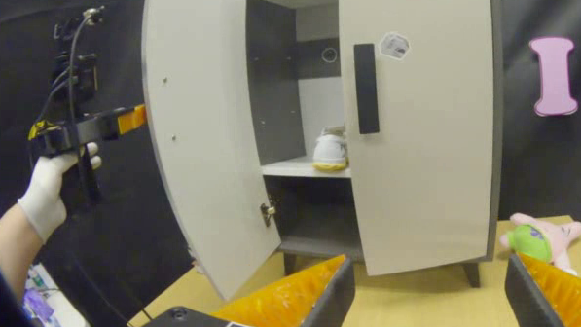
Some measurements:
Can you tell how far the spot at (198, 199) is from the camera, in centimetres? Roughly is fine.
Its depth is about 54 cm.
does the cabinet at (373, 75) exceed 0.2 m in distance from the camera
yes
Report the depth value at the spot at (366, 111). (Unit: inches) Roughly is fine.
About 19 in from the camera.
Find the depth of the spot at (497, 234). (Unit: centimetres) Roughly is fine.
80 cm from the camera.
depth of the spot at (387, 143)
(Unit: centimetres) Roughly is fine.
It's about 50 cm away.
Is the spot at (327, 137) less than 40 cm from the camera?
no
